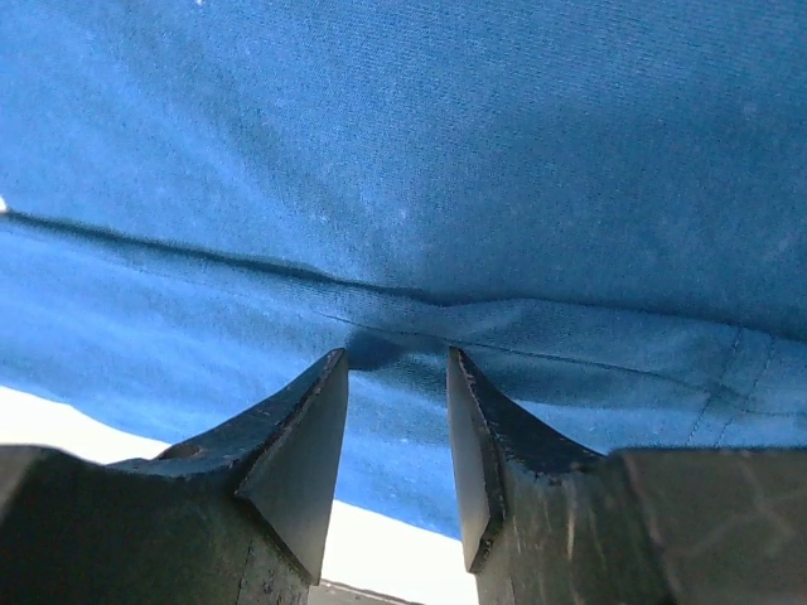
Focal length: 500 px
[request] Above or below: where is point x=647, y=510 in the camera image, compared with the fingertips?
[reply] below
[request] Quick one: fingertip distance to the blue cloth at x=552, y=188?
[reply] 7.2 centimeters
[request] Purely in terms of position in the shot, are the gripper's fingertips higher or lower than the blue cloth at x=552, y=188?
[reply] lower
